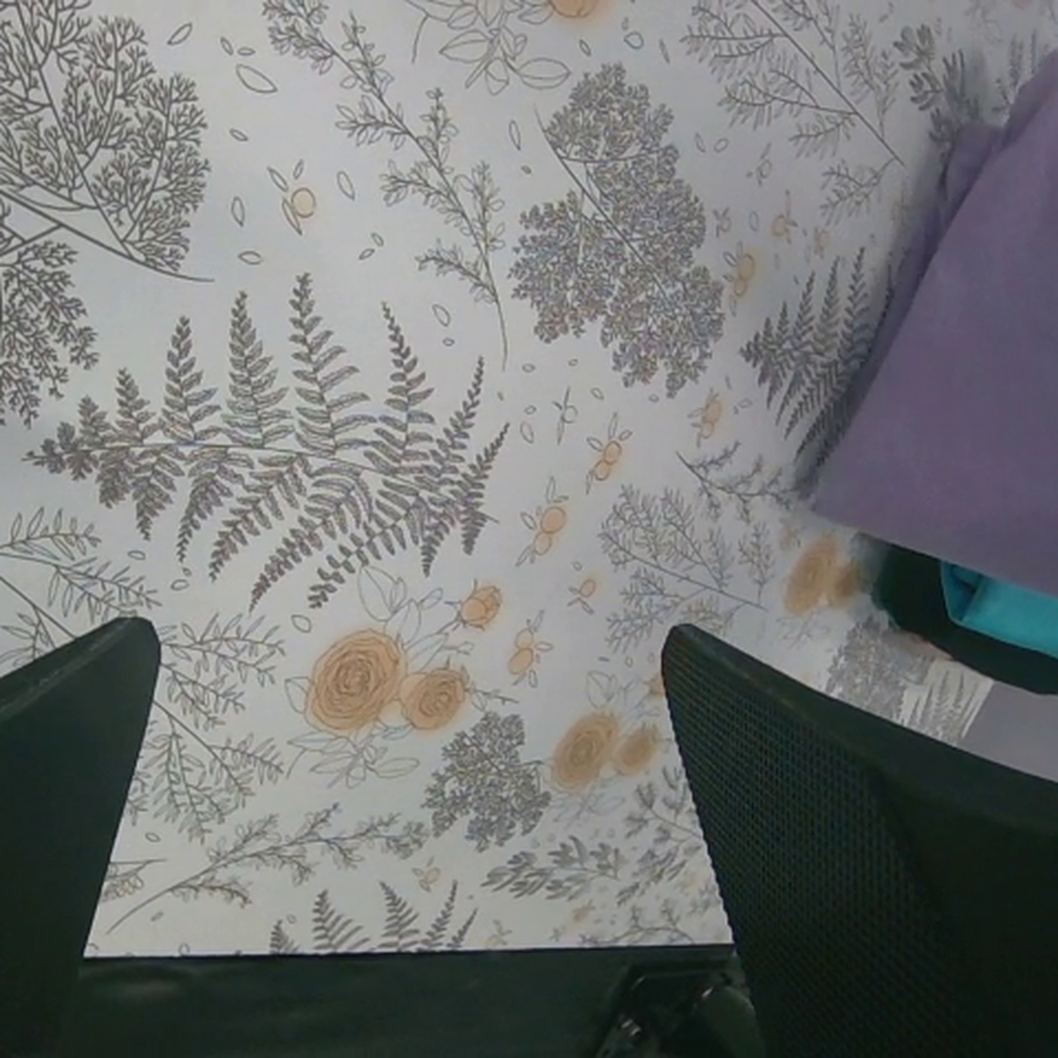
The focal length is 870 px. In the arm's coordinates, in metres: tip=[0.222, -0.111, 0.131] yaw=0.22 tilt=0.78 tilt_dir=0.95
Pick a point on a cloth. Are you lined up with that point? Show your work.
Cloth: at (979, 457)
Going straight down, the gripper lands at: (153, 470)
Error right in the picture: about 0.342 m
Error up in the picture: about -0.038 m
Picture right, in the arm's axes = (cos(yaw), sin(yaw)) = (cos(0.22), sin(0.22)) = (0.976, 0.218)
Picture up, in the arm's axes = (-sin(yaw), cos(yaw)) = (-0.218, 0.976)
Move = error right * picture right + error up * picture up = 0.342 * (0.976, 0.218) + (-0.038) * (-0.218, 0.976) = (0.342, 0.037) m
Target = tip + move = (0.222, -0.111) + (0.342, 0.037) = (0.564, -0.074) m
Length of the move = sqrt(0.342^2 + 0.037^2) = 0.344 m
Lined up (within 0.02 m)? 0.344 >= 0.02, so no
